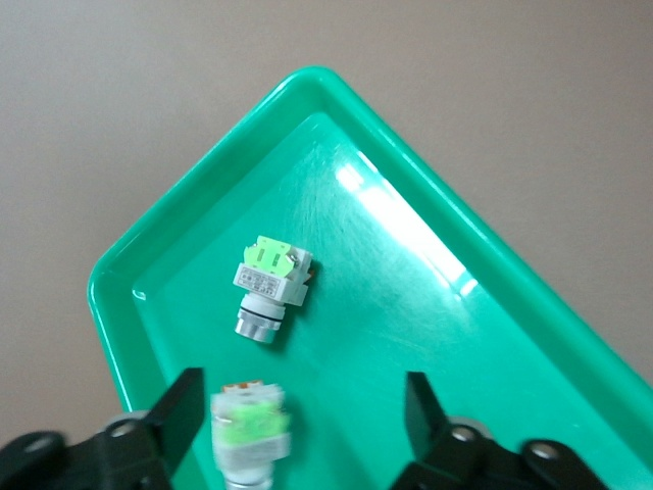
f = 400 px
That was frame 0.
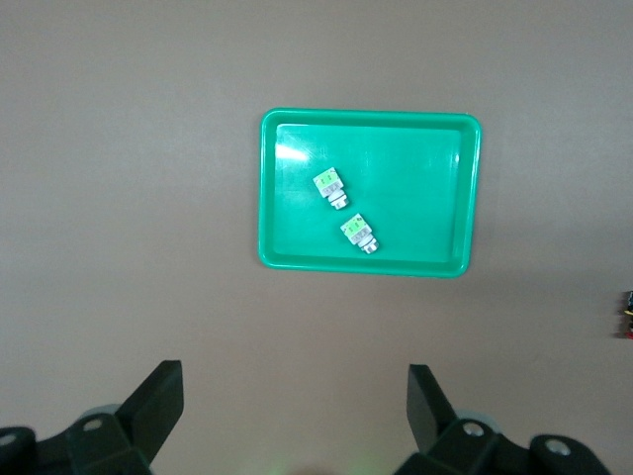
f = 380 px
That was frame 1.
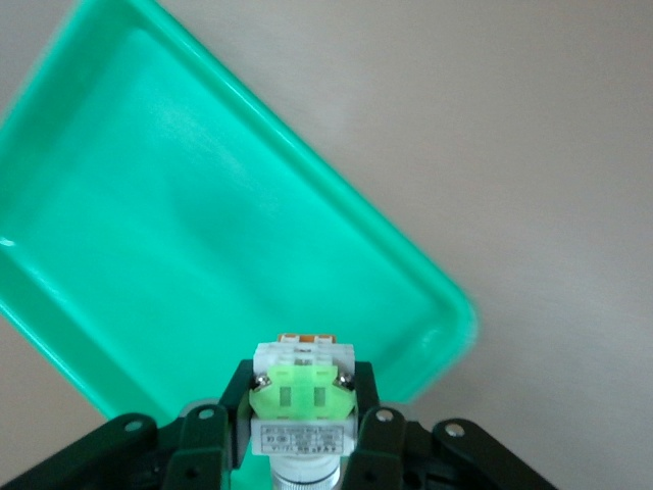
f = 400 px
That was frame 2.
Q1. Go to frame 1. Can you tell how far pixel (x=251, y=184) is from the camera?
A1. ~630 mm

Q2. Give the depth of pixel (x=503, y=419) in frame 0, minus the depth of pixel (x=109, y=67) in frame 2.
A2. -82 mm

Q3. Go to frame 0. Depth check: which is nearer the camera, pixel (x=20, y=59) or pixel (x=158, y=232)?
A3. pixel (x=158, y=232)

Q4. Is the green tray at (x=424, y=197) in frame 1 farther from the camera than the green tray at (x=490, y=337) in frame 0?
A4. yes

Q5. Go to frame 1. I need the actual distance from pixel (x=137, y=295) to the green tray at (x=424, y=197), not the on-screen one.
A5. ~520 mm

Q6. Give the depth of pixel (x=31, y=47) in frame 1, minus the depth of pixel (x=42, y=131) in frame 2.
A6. 326 mm

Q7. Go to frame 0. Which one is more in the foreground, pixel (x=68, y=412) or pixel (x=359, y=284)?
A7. pixel (x=359, y=284)

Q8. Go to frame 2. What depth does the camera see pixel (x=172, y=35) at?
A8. ~244 mm

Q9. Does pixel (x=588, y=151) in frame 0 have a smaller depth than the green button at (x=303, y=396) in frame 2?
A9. no

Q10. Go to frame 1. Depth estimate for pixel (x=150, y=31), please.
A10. ~599 mm

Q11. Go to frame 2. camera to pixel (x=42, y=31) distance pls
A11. ~285 mm

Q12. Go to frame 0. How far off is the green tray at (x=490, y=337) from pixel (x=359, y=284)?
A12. ~80 mm

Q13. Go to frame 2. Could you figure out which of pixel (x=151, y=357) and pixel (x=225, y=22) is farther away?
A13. pixel (x=151, y=357)

